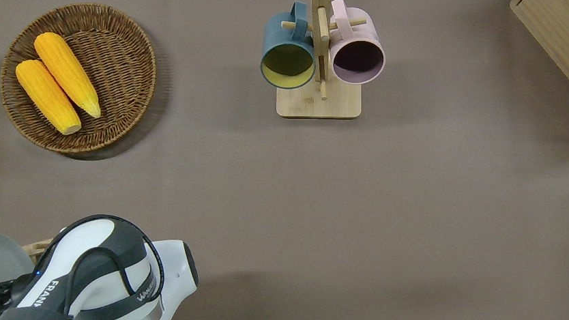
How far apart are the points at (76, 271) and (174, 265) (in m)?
0.160
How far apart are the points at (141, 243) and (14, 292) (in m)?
0.217
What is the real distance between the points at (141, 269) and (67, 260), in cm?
7.9
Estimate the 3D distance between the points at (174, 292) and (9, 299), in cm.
21.4
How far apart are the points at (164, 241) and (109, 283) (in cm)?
15.1
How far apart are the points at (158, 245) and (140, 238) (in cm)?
10.9
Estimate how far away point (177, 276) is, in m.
0.628
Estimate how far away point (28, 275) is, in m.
0.643
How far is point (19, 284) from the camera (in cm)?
62.6
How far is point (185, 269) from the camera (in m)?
0.638
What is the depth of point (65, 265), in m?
0.495
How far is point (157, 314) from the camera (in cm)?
57.3
